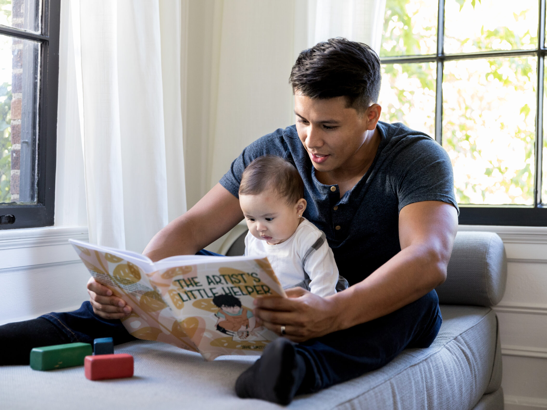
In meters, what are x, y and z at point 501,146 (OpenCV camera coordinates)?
(0.89, -0.23, 2.09)

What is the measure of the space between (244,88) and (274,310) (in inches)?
53.3

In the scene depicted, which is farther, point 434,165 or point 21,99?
point 21,99

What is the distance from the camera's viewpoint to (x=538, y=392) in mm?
1928

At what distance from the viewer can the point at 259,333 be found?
106cm

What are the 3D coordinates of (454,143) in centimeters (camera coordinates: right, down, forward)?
(73, -25, 216)

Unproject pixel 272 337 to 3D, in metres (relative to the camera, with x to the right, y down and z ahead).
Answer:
(0.00, 0.26, 1.06)

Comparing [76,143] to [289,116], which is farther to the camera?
[289,116]

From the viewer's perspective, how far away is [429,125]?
2196 millimetres

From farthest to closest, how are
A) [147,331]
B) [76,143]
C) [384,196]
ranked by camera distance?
[76,143] → [384,196] → [147,331]

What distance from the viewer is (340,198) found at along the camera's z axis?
1527 millimetres

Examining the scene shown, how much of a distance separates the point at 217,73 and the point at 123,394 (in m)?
1.61

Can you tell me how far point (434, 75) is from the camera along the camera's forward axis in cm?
218

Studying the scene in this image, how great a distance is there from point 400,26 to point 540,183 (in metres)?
0.83

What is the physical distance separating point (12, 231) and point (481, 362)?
4.57ft

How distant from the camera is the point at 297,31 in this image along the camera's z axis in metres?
2.13

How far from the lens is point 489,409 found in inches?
64.6

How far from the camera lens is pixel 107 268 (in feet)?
3.55

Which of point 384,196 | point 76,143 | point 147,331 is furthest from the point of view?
point 76,143

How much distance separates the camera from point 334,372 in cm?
99

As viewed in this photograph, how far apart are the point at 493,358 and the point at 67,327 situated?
1252mm

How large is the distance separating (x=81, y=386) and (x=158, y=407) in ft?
0.61

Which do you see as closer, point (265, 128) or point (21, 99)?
point (21, 99)
